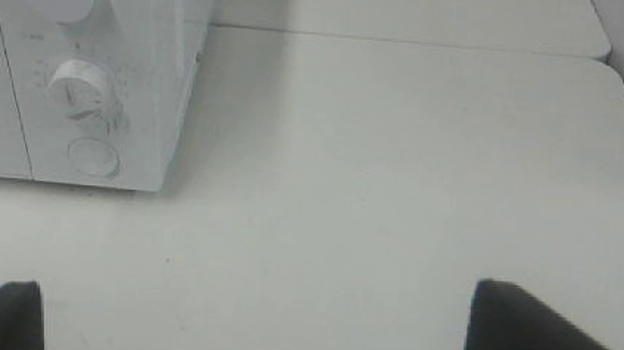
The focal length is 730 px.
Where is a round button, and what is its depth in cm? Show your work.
Pixel: (94, 158)
Opposite edges: (69, 158), (118, 158)
Size in pixels = 118 − 69 = 49 px
Actual size ≈ 3.4 cm
Depth = focal length × actual size ÷ size in pixels = 730 × 3.4 ÷ 49 = 50.7 cm
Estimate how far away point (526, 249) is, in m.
0.530
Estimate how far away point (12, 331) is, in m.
0.103
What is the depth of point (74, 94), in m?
0.448
